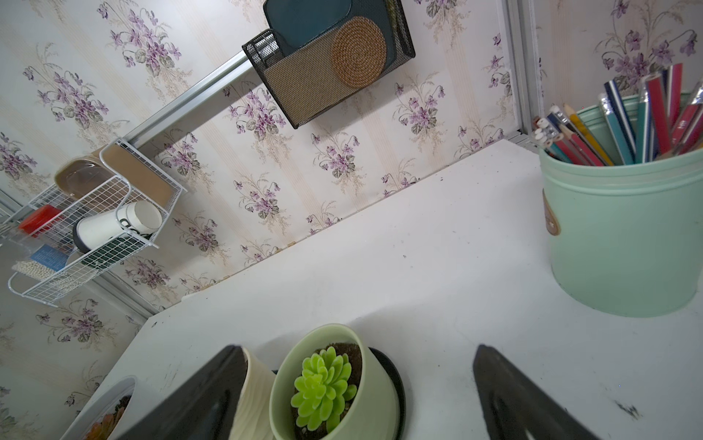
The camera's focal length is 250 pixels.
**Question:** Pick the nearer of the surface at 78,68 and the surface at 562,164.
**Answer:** the surface at 562,164

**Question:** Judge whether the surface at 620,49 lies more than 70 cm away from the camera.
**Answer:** no

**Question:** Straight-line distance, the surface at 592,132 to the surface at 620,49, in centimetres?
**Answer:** 24.9 cm

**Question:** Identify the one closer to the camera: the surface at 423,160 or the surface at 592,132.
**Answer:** the surface at 592,132

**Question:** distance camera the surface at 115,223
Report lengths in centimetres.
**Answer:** 46.9 cm

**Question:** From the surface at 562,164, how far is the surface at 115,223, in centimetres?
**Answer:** 67.9 cm

